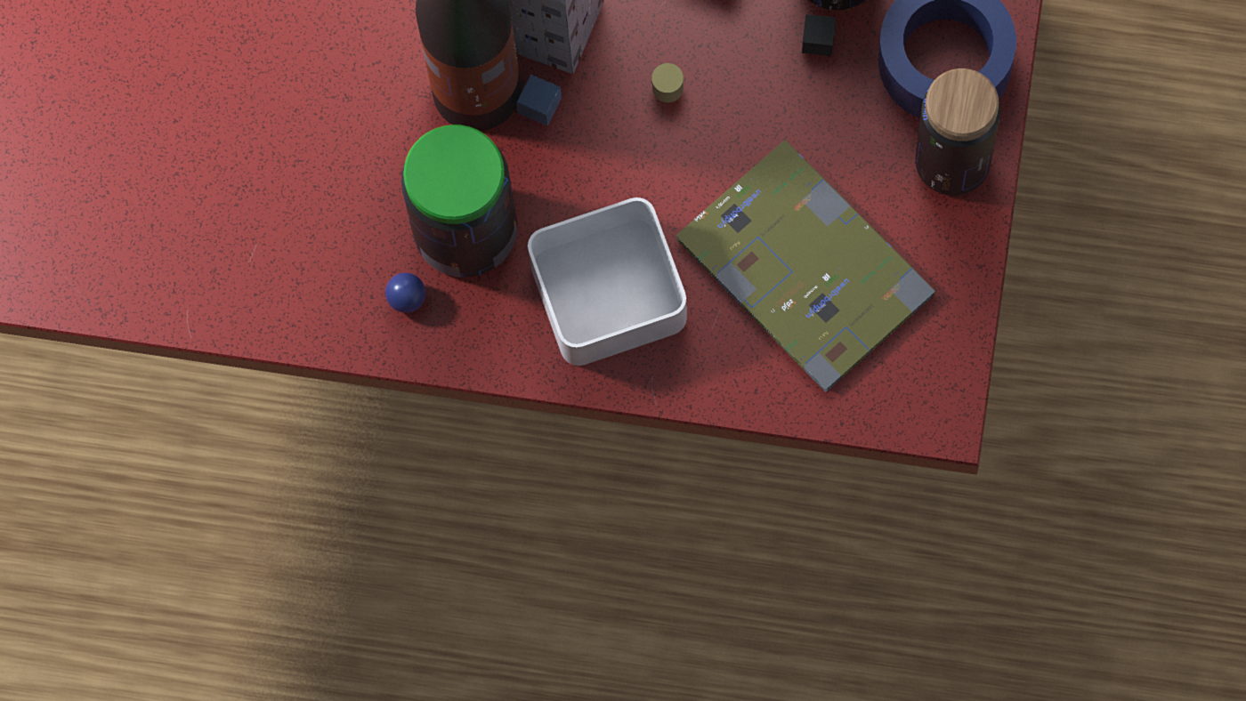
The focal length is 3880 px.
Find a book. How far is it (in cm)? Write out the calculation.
Pixel: (805, 265)
Edge pixels: (730, 188), (881, 342)
Apparent size = sqrt((881 - 730)**2 + (342 - 188)**2) = 216 px
True size ~ 18.4 cm
Distance = focal length * true size / apparent size = 3880 * 18.4 / 216 = 330.5 cm
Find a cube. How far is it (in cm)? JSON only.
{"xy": [538, 100], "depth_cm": 328.7}
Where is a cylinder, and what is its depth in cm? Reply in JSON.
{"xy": [667, 83], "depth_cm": 329.2}
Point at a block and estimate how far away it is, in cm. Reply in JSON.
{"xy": [818, 35], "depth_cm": 329.9}
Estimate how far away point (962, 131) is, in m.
3.142
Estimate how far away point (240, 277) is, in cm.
327.8
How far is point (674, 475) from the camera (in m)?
4.005
